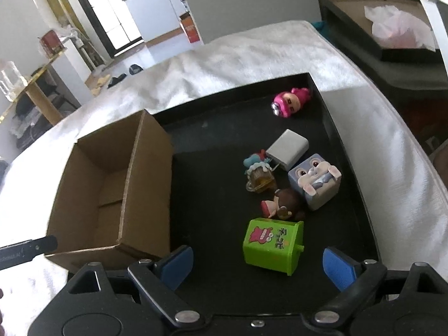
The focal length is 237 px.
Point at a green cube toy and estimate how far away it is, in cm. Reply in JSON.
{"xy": [272, 246], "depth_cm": 20.9}
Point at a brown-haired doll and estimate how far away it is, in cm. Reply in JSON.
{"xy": [281, 205], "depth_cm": 25.1}
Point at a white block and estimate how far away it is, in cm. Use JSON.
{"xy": [288, 148], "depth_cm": 29.5}
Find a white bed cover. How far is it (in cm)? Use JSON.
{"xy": [378, 125], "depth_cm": 29.9}
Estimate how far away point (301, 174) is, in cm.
25.4
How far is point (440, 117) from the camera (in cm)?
45.5
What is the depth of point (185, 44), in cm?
193.9
